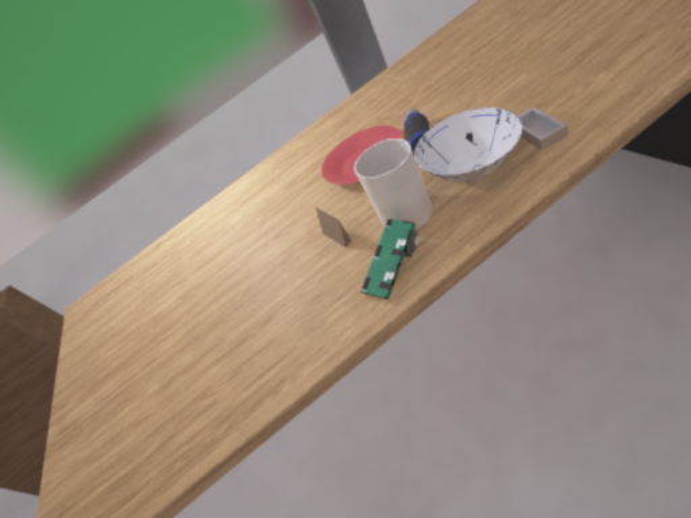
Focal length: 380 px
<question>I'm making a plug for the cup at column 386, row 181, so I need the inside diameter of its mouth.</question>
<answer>8.5 centimetres</answer>
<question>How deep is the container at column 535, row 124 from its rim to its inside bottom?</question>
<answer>1.4 centimetres</answer>
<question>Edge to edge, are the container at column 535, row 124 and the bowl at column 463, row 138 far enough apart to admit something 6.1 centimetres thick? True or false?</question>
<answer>false</answer>
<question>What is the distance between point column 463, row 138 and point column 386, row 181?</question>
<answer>22.4 centimetres</answer>
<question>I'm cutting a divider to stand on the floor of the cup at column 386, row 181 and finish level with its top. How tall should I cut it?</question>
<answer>11.8 centimetres</answer>
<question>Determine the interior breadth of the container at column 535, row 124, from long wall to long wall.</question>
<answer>3.3 centimetres</answer>
